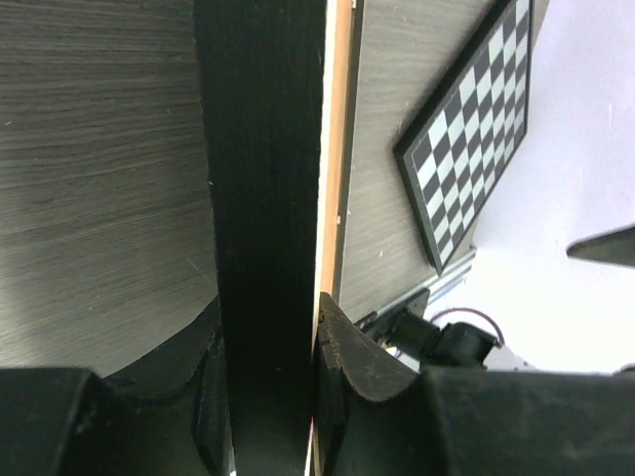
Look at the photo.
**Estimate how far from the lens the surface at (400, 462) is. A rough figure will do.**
~5 cm

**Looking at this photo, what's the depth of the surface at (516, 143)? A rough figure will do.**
~81 cm

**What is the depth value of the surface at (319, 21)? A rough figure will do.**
~6 cm

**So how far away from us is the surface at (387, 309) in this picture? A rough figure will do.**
~68 cm

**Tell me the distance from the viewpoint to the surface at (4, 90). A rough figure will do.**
~20 cm

